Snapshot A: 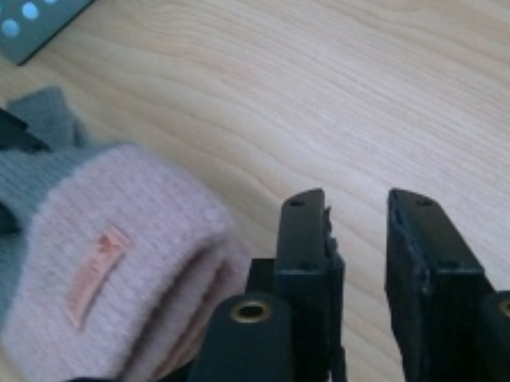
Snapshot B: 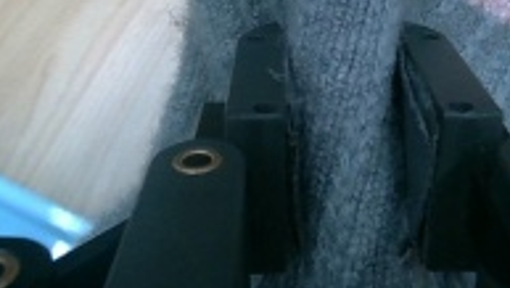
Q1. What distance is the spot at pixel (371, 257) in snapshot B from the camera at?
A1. 9.4 centimeters

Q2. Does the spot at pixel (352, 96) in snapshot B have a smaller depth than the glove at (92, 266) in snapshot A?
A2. yes

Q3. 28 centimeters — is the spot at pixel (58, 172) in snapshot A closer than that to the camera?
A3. yes

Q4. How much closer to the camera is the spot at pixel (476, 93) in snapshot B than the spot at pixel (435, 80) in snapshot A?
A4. 15.1 centimeters

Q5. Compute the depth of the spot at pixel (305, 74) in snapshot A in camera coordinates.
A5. 25.9 centimeters

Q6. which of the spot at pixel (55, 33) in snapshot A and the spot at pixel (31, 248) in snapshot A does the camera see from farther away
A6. the spot at pixel (55, 33) in snapshot A

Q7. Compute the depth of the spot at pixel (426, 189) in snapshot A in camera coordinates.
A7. 20.8 centimeters

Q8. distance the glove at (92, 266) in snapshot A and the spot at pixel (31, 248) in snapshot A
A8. 2.4 centimeters

